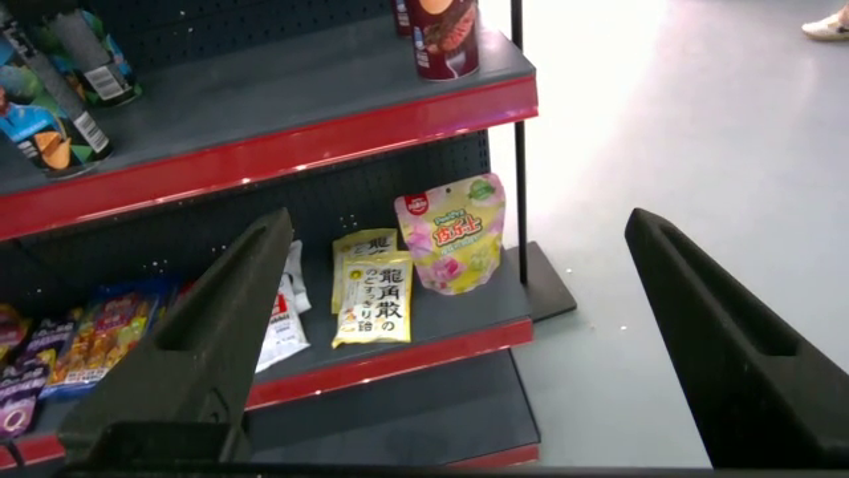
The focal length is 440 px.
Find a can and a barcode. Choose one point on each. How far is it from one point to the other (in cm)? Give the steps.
Can: at (443, 19), depth ≈ 39.4 cm
Barcode: at (86, 126), depth ≈ 41.1 cm
Difference across the image ≈ 35.1 cm
Depth difference = 41.1 − 39.4 = 1.7 cm
Distance = √(difference across the image² + depth difference²) = √(35.1² + 1.7²) = 35.1 cm
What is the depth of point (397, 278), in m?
0.797
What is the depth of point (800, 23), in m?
2.317
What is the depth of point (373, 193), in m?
0.864
